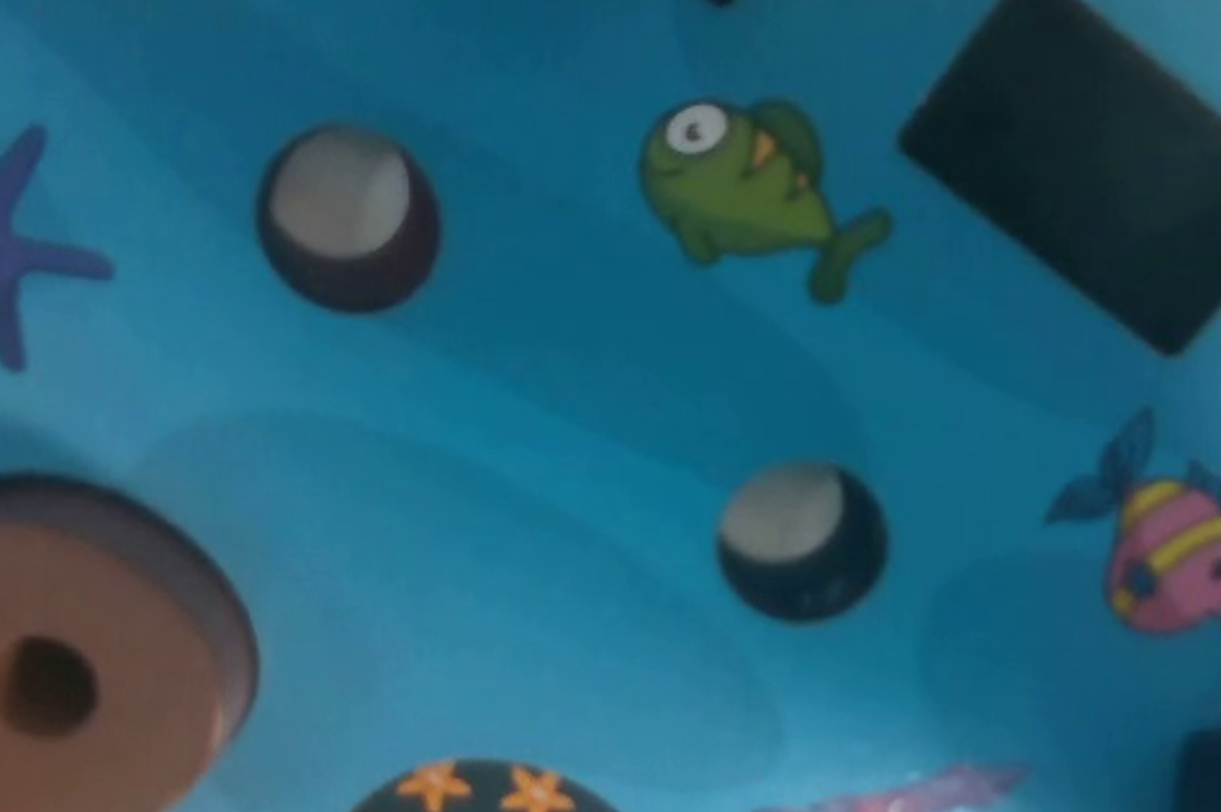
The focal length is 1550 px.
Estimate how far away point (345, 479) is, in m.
0.123
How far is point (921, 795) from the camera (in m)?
0.131
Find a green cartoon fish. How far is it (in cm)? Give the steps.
Location: (741, 178)
Opposite edges: (684, 107), (839, 299)
Span in pixels = √((839 − 684)² + (299 − 107)²) = 247 px
Real span ≈ 1.8 cm
Distance = focal length × real span / span in pixels = 1550 × 1.8 / 247 = 11.3 cm
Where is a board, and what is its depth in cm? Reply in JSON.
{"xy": [523, 602], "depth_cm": 12.6}
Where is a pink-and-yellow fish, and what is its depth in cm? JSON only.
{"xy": [1165, 546], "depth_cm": 12.4}
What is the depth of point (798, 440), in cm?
12.2
